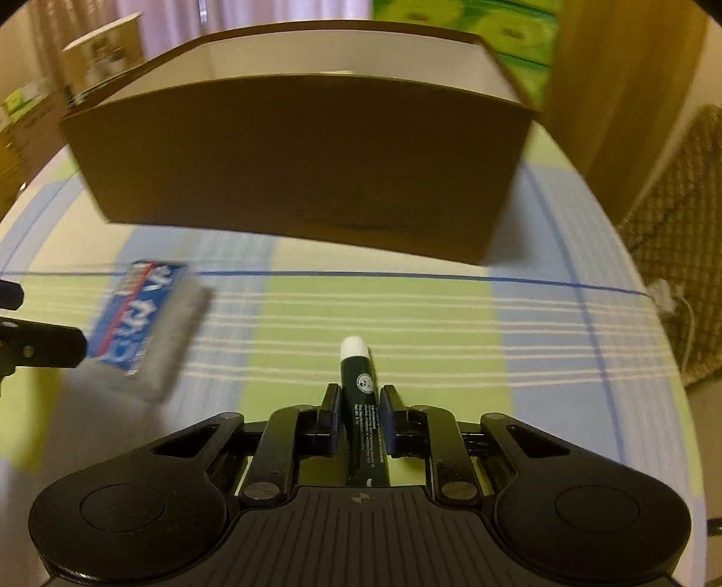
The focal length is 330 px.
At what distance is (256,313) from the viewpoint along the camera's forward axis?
0.661 ft

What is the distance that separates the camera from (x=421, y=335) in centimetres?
19.4

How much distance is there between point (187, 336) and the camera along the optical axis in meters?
0.191

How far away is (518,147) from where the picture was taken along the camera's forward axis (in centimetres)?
14.3

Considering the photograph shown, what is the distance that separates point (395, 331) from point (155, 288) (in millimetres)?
146

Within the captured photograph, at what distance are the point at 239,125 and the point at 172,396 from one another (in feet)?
0.520

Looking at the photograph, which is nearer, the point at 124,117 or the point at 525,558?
the point at 525,558

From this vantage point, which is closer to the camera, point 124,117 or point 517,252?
point 124,117

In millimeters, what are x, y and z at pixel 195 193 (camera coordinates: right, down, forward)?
(-118, -85, 211)

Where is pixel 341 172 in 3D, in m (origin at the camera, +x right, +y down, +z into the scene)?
(-0.010, -0.080, 0.180)

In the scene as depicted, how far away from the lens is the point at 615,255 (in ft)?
0.779

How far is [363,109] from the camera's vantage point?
0.476 feet

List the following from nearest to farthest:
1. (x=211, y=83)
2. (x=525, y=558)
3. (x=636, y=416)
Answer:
(x=525, y=558)
(x=211, y=83)
(x=636, y=416)

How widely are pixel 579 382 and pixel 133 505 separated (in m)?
0.221

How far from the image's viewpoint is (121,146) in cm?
17.7

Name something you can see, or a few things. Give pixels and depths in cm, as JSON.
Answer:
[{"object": "white cap", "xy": [354, 347], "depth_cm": 17.4}]

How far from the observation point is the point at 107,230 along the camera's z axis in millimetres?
247

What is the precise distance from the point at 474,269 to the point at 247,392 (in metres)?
0.165
